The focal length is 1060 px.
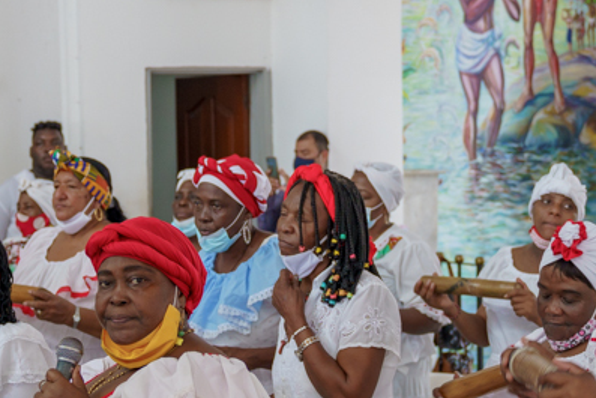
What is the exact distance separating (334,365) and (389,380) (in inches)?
11.3

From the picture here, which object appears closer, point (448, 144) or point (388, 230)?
point (388, 230)

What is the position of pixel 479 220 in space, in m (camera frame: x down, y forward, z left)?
(0.23, 11.62, -1.94)

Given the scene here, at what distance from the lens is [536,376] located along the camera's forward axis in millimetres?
2364

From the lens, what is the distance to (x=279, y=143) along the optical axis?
8715 millimetres

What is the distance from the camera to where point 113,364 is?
2.31 metres

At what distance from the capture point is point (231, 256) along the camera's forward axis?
4.10m

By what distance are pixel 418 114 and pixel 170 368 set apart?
9.25 metres

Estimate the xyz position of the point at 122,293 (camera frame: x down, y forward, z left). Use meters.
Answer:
(0.20, 2.19, 0.37)

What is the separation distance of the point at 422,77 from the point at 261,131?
9.82 ft

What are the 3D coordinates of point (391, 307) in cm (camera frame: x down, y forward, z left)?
(33, 323, -28)

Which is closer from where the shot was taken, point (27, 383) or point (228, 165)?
point (27, 383)

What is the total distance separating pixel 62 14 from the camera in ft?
26.0

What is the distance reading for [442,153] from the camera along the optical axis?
11377 millimetres

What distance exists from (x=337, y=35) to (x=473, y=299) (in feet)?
12.2

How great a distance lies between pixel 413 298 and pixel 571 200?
2.75 ft

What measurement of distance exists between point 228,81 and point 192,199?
11.1ft

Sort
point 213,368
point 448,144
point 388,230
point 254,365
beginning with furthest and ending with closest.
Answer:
point 448,144, point 388,230, point 254,365, point 213,368

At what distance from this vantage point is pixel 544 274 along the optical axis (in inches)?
132

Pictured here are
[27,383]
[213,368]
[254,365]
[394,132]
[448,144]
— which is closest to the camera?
[213,368]

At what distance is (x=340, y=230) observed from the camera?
3254 millimetres

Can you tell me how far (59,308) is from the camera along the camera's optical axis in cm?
414

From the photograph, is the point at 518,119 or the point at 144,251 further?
the point at 518,119
